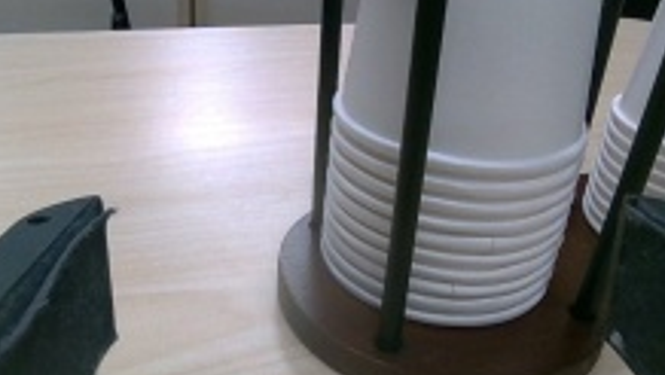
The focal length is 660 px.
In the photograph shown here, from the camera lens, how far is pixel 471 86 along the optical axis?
0.548ft

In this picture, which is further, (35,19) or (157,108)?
(35,19)

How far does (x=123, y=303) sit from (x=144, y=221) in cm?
5.1

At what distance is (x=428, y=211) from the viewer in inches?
7.07

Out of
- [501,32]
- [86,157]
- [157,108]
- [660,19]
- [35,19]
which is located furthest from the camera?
[35,19]

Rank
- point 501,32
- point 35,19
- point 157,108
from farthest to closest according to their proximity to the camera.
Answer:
point 35,19
point 157,108
point 501,32

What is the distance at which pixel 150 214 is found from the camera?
10.28 inches

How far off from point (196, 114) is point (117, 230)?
122 mm

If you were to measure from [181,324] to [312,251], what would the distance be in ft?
0.163

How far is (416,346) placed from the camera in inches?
7.40

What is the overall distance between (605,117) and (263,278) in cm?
27.2

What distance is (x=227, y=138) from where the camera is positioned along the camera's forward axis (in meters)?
0.333

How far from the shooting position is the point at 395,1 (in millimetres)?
169

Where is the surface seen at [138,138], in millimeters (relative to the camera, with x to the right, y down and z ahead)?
(-97, -24, 324)

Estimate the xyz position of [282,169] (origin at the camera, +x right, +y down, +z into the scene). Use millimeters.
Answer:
(-24, -8, 308)

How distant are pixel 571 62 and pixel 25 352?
148mm

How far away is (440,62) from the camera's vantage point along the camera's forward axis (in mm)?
166

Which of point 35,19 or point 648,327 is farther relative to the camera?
point 35,19

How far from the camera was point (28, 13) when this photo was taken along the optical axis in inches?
55.68

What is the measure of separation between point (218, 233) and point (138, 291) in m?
0.045

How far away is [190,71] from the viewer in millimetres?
423

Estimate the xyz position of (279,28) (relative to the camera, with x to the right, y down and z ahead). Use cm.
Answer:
(-4.4, -12.8, 53.4)

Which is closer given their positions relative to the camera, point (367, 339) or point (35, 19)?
point (367, 339)
